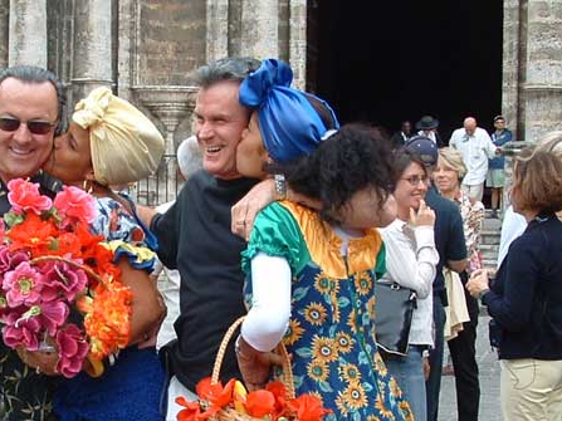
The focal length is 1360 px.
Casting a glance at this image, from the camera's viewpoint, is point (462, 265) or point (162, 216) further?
point (462, 265)

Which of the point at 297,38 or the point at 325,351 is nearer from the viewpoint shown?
the point at 325,351

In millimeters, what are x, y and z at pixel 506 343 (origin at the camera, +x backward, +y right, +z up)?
(-6116, 992, -590)

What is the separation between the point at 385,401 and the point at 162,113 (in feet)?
55.4

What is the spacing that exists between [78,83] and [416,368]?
14330 mm

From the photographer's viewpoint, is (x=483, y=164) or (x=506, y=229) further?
(x=483, y=164)

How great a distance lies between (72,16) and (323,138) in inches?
671

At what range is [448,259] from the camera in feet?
23.5

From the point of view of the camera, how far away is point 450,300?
8.08 metres

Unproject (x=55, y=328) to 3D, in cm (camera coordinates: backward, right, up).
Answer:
(-365, -61, -32)

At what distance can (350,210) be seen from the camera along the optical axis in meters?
3.83

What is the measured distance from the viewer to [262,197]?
3874 millimetres

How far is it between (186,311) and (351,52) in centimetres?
2788

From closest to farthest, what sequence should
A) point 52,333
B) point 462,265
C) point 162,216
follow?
point 52,333 < point 162,216 < point 462,265

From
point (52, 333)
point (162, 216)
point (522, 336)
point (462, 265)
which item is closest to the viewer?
point (52, 333)

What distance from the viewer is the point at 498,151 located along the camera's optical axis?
781 inches

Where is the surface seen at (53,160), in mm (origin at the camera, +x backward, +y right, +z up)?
(-4114, -694, 154)

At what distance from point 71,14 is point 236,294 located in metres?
16.9

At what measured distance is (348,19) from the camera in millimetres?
30833

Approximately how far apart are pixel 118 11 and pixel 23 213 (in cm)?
1692

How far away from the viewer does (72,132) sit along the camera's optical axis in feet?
13.5

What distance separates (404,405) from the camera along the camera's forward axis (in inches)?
161

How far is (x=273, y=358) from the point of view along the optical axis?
372 cm
